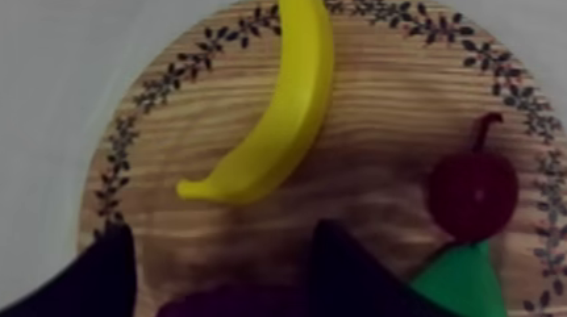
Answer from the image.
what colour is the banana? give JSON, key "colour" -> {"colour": "yellow"}
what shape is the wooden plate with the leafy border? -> round, like a disc
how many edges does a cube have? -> 12 edges
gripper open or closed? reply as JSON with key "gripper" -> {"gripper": "open"}
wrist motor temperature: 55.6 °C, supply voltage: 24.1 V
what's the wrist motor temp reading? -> The wrist motor temperature is 55.6 °C.
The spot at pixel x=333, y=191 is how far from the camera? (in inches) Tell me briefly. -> Roughly 11.6in.
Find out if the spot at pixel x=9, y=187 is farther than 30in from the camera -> no
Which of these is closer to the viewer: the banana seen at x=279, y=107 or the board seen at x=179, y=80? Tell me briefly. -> It's the banana.
